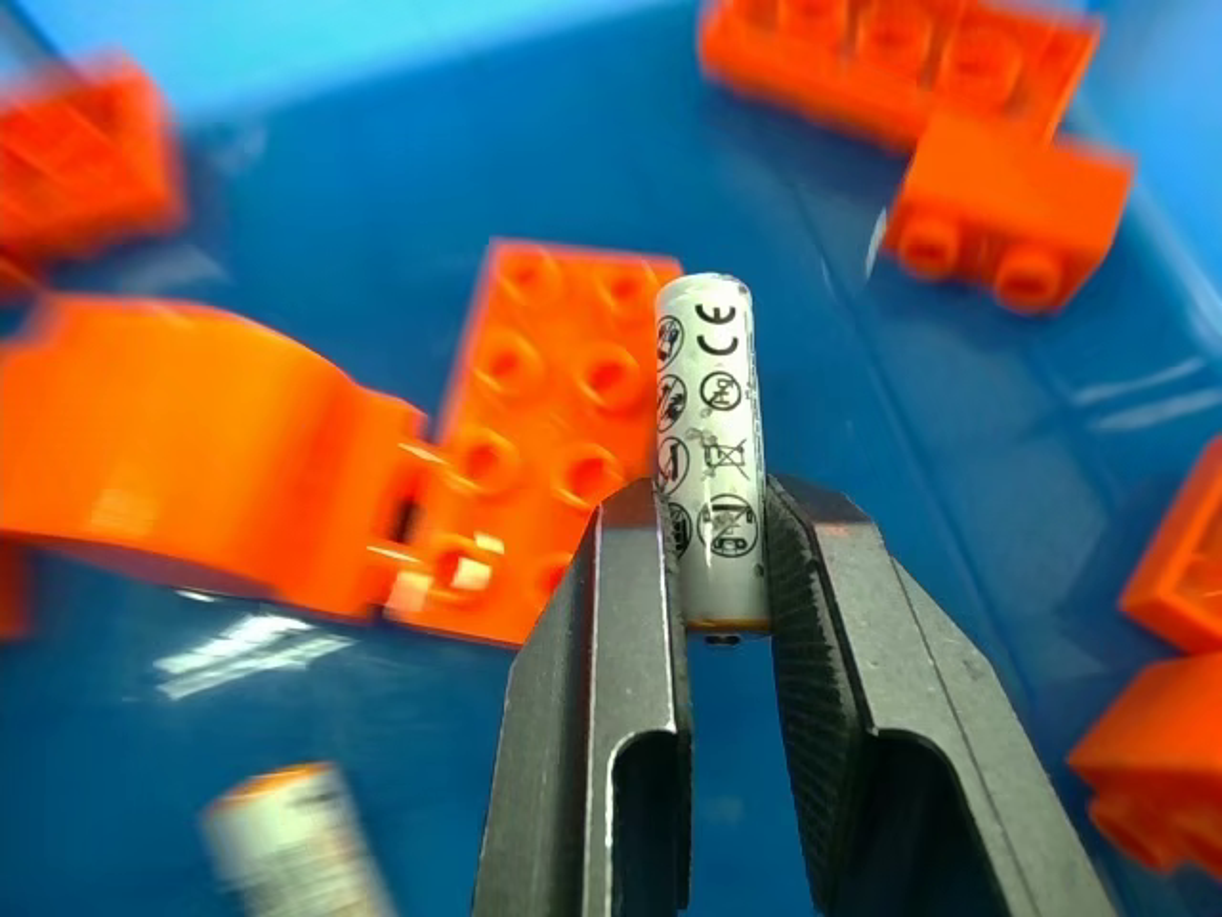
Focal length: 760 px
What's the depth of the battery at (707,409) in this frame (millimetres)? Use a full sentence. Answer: The battery at (707,409) sits 101 millimetres from the camera.
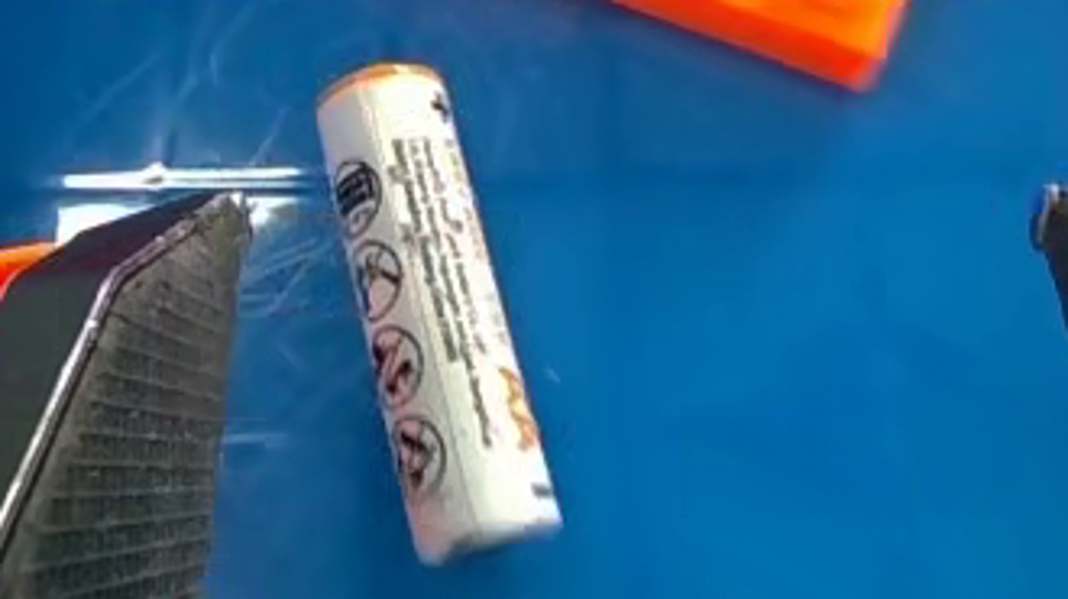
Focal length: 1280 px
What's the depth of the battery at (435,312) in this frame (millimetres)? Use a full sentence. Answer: The battery at (435,312) sits 123 millimetres from the camera.
